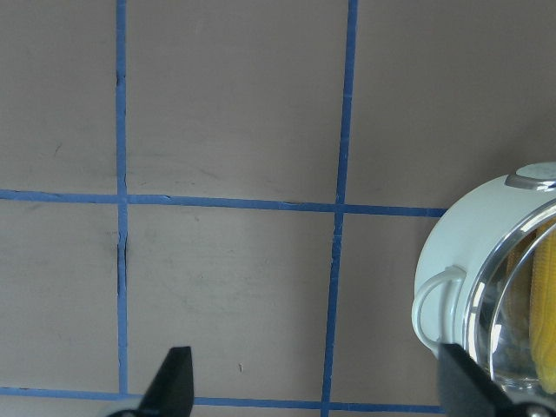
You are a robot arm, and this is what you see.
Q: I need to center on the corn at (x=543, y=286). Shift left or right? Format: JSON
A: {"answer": "right"}
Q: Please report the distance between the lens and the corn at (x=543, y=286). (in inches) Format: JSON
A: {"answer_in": 15.3}
